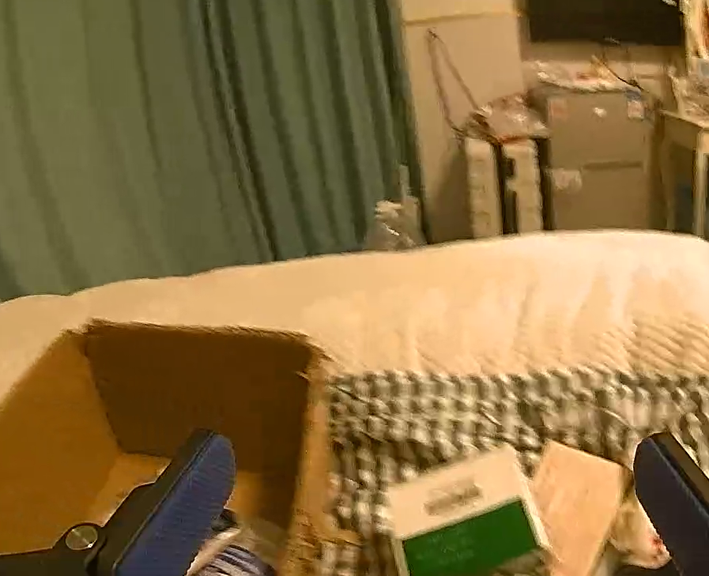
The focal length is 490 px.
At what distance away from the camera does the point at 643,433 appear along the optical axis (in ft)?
1.063

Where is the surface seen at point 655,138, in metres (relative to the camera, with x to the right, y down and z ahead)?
(1.344, -0.699, 1.829)

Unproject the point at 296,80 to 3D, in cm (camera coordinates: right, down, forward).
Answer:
(-30.4, -97.8, 216.2)

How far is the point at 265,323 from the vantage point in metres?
0.550

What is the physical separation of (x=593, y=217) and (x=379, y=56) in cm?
118.1

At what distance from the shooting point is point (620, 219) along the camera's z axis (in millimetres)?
1749

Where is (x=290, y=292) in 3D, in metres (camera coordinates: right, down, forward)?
(-0.082, 0.006, 0.619)

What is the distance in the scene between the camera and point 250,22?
206.9cm

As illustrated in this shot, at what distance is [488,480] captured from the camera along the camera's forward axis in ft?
0.902

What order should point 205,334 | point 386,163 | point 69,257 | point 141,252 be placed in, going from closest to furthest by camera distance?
1. point 205,334
2. point 69,257
3. point 141,252
4. point 386,163

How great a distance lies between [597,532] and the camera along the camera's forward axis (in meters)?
0.289

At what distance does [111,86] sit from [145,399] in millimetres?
1474

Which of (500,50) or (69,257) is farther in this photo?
(500,50)

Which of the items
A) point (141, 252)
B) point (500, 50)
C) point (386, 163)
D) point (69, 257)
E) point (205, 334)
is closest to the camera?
point (205, 334)

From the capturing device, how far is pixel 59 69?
1.161 m

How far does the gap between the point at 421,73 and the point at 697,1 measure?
4.390 feet

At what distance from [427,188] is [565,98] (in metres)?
0.819

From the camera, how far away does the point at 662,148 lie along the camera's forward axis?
5.896 feet

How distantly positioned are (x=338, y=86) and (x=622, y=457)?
2128 millimetres

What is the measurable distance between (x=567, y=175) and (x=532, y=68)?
1.873 ft

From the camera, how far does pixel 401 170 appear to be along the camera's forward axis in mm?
2240

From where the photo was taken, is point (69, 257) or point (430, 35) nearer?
point (69, 257)

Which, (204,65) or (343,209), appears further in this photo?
(343,209)
